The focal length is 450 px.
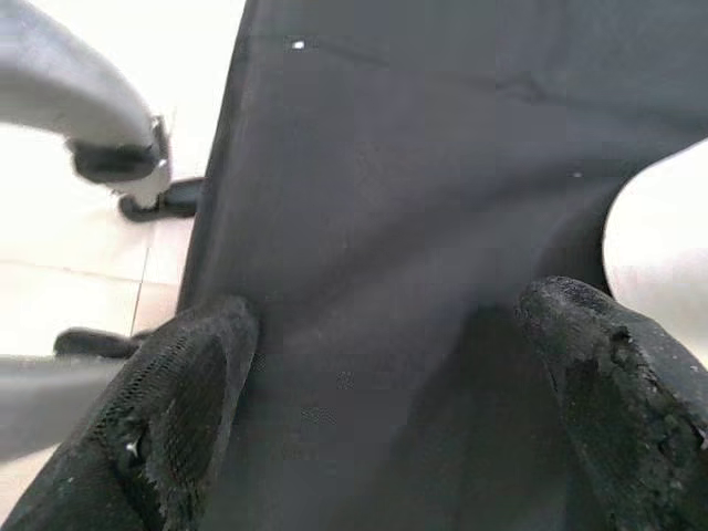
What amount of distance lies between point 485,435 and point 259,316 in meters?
0.06

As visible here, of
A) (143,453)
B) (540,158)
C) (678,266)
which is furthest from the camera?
(540,158)

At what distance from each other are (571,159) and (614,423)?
0.09 metres

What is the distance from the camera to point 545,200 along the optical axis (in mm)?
126

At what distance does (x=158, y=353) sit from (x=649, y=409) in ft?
0.23

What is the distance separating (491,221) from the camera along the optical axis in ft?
0.40

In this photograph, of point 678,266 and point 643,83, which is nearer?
point 678,266

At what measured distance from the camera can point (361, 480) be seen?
0.11 m

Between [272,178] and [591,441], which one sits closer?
[591,441]

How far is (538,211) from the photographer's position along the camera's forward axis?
125 millimetres

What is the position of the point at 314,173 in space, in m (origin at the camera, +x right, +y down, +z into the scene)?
(-0.011, -0.024, 0.121)

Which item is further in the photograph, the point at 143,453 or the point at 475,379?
the point at 475,379

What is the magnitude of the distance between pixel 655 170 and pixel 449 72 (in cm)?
6.3

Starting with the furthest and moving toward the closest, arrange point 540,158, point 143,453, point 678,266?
point 540,158 → point 678,266 → point 143,453

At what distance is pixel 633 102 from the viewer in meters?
0.14

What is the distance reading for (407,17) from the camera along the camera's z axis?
130 mm

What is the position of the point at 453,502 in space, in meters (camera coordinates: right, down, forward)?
(0.024, 0.059, 0.108)

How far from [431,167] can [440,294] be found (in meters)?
0.04

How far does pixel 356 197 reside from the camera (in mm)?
120

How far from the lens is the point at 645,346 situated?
0.213 ft

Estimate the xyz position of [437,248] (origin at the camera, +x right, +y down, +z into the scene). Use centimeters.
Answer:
(2.2, -0.3, 11.9)

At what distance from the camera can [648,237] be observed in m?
0.11
